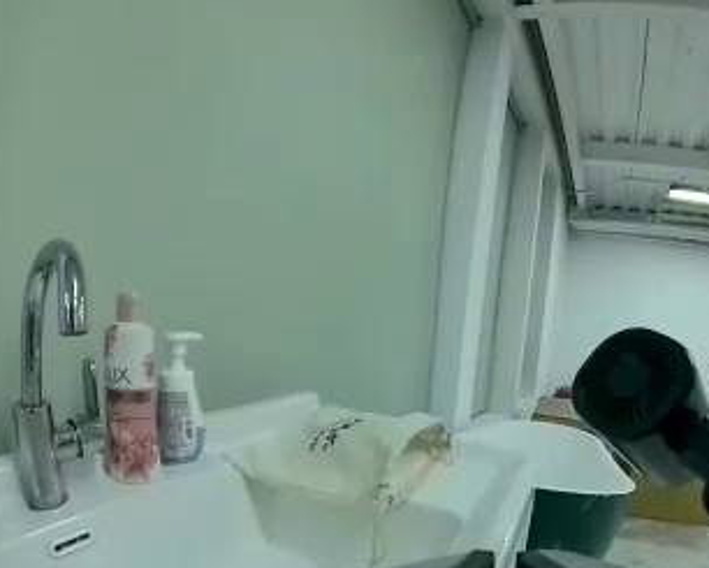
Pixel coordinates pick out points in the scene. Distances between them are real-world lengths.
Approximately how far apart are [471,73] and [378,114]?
32.07 inches

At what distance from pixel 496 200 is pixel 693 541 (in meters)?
2.39

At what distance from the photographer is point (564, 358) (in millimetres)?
3643

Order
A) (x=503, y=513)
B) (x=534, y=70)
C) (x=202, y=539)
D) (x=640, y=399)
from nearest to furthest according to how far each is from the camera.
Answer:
(x=640, y=399) < (x=503, y=513) < (x=202, y=539) < (x=534, y=70)

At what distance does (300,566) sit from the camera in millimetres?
398

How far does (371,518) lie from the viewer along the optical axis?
385 millimetres

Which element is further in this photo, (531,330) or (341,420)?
(531,330)

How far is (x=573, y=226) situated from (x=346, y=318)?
151.56 inches

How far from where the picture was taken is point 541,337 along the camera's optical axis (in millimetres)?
2736

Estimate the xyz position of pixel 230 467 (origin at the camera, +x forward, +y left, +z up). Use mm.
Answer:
(492, 197, -249)

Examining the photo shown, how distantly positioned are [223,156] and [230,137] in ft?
0.14

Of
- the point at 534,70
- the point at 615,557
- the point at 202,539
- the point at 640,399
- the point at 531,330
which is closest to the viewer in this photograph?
the point at 640,399

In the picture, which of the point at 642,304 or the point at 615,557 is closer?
the point at 615,557

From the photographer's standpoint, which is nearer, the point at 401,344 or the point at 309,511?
the point at 309,511

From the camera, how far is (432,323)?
151.2cm

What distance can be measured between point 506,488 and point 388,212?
1016mm

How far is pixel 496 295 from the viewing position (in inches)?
87.62

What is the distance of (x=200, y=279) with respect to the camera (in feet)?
2.41

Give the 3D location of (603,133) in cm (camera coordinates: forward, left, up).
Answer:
(265.1, -205.8, 152.6)

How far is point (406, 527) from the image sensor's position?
362 mm

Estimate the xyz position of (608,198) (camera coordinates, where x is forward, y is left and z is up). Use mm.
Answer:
(3558, -2887, 1232)

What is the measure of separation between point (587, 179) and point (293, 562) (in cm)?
416.9

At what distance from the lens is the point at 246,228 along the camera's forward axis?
0.82 meters
